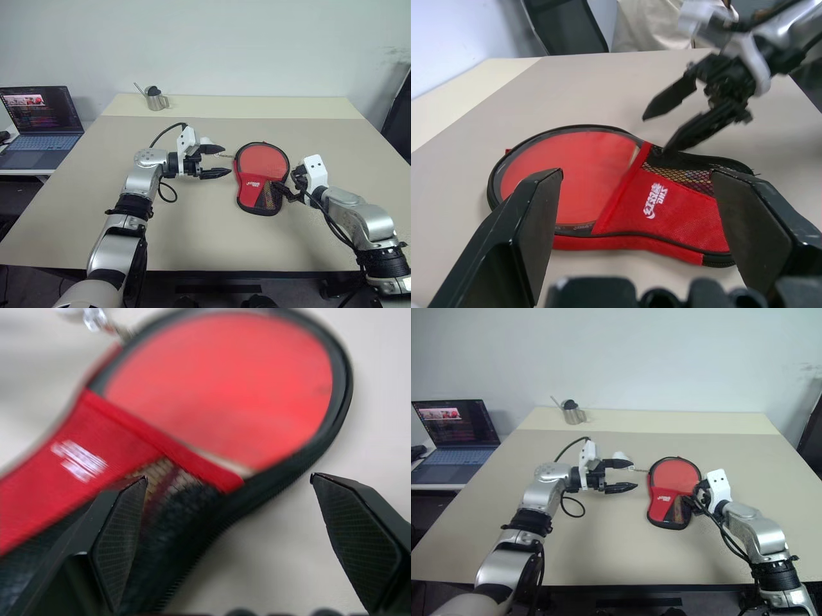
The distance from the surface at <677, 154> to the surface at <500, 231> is 233 millimeters.
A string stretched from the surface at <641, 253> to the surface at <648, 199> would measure 45 millimeters.
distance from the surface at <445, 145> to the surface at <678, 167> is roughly 353 millimeters
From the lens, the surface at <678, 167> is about 260 millimeters away.
